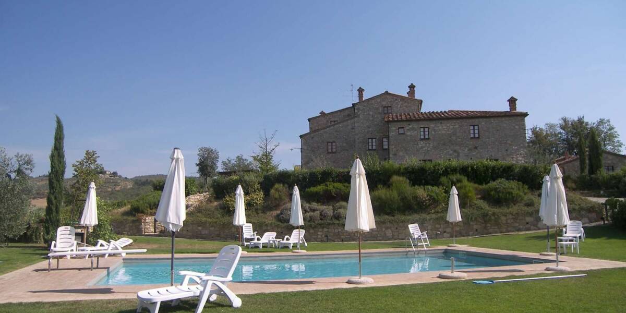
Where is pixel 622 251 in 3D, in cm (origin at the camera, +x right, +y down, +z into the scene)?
(975, 299, 1315)

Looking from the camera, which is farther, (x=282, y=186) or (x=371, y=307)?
(x=282, y=186)

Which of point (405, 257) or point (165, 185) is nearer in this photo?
point (165, 185)

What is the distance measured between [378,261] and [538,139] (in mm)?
53584

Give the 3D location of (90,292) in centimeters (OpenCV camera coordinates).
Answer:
(-411, 252, 771)

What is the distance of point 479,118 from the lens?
33281 millimetres

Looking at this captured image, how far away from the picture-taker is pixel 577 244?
13266mm

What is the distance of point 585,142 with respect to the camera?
4581 centimetres

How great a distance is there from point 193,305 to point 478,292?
16.0 ft

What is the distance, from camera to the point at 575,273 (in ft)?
30.2

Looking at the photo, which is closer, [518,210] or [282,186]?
[518,210]

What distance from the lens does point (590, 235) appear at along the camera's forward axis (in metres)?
17.7

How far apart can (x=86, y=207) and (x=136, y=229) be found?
13.1 m

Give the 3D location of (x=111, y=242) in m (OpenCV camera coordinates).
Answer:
(-6.74, 2.89, 13.98)

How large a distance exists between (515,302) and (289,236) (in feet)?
51.8

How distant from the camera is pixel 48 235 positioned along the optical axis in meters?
17.0

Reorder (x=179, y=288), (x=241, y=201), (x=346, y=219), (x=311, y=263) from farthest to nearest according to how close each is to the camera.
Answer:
(x=241, y=201) > (x=311, y=263) > (x=346, y=219) > (x=179, y=288)

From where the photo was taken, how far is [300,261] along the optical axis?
49.6 feet

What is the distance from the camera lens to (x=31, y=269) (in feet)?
35.6

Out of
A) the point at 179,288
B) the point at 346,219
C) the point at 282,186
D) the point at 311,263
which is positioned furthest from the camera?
the point at 282,186

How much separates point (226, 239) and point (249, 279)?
1255 centimetres

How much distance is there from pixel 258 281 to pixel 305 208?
14.9 metres

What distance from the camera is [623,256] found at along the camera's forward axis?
1191 cm
